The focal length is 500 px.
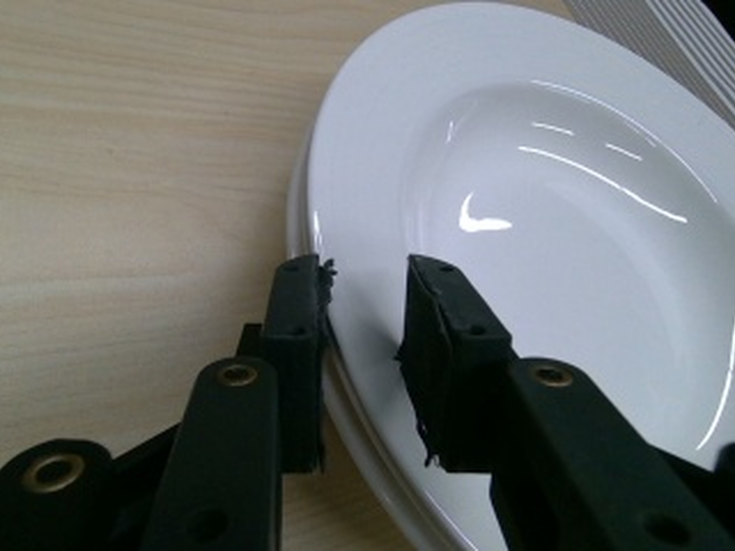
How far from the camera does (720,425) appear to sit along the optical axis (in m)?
0.19

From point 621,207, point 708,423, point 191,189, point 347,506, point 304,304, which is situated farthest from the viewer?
point 621,207

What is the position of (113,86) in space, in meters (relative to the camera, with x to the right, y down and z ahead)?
(-0.089, -0.067, 0.167)

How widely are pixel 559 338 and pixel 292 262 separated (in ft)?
0.42

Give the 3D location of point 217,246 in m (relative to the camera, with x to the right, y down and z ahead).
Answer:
(-0.049, -0.009, 0.159)

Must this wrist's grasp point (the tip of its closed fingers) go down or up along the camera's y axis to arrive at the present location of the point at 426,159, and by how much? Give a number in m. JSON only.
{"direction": "up", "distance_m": 0.047}

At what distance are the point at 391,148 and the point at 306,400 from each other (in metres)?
0.09

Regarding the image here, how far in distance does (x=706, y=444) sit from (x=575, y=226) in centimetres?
9.2

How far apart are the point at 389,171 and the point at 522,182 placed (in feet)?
0.29

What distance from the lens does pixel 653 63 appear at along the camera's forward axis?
430 mm

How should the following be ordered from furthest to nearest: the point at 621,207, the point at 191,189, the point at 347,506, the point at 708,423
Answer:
the point at 621,207
the point at 708,423
the point at 191,189
the point at 347,506

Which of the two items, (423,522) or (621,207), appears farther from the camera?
(621,207)

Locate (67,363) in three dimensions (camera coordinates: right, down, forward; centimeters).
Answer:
(-7.8, 2.3, 12.3)

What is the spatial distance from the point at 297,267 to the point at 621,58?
20.0cm

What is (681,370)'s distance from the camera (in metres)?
0.20

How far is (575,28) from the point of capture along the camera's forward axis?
0.715 feet

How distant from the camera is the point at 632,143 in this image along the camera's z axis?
0.703 feet

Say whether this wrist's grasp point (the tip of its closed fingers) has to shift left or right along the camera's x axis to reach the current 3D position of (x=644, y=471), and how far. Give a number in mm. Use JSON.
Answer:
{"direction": "right", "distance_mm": 30}

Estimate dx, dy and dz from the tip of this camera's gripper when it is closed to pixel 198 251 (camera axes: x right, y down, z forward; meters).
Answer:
(-0.054, -0.015, 0.042)

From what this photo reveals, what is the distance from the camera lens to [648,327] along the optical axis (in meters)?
0.21

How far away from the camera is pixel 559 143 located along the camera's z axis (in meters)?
0.21

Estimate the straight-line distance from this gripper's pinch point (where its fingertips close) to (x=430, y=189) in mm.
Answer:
80

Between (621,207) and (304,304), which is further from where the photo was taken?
(621,207)

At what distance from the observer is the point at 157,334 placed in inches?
5.43

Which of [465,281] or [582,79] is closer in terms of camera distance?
[465,281]

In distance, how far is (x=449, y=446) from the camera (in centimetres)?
8.0

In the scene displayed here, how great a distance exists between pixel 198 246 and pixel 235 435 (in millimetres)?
108
